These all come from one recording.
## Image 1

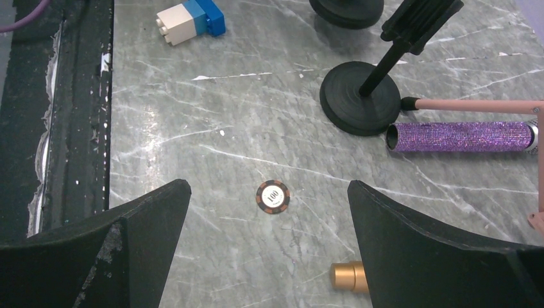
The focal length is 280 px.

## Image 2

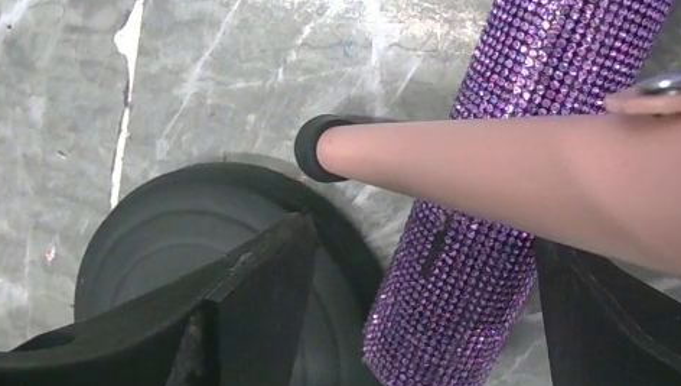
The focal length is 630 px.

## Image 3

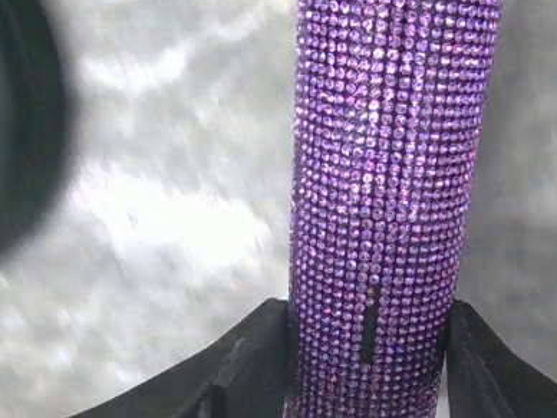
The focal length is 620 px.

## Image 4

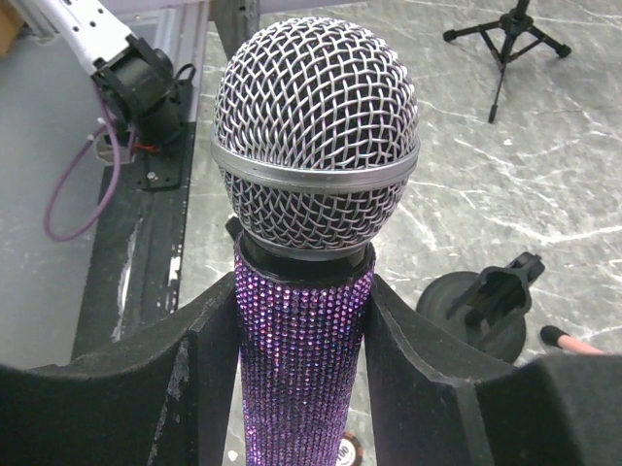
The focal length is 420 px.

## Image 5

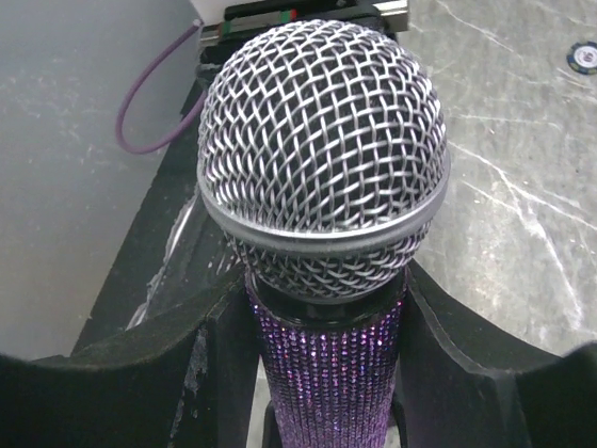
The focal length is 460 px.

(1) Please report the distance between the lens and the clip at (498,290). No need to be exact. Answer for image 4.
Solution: 29 centimetres.
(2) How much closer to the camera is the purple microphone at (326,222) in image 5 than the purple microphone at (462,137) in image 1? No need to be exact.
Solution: 27 centimetres.
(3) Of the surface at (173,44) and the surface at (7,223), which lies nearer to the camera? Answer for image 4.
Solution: The surface at (7,223).
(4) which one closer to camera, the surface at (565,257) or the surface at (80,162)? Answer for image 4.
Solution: The surface at (565,257).
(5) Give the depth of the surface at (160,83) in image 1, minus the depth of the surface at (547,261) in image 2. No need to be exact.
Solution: 25 centimetres.
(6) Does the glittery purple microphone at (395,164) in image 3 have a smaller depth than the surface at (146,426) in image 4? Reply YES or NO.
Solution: NO.
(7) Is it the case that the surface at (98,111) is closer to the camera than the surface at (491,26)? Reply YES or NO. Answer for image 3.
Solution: NO.
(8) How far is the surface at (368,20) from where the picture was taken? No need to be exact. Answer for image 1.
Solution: 38 centimetres.
